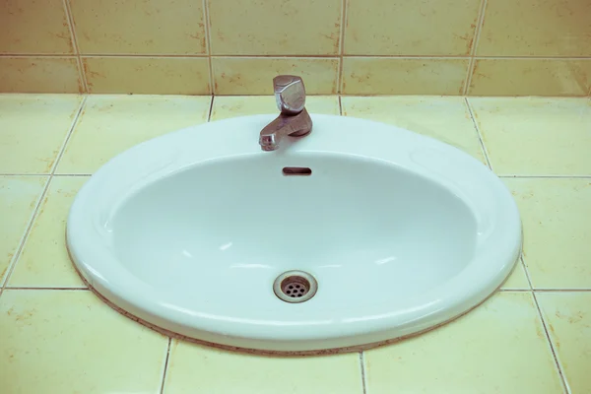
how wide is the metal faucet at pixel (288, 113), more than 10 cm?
No.
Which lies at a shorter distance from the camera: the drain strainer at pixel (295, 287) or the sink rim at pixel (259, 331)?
The sink rim is closest.
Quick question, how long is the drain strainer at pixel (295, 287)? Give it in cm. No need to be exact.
6 cm.
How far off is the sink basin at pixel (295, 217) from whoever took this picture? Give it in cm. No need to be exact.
Roughly 135 cm.
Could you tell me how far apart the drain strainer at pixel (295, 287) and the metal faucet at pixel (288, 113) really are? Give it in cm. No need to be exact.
The distance is about 24 cm.
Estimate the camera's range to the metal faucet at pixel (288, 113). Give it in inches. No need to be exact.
Looks like 51 in.
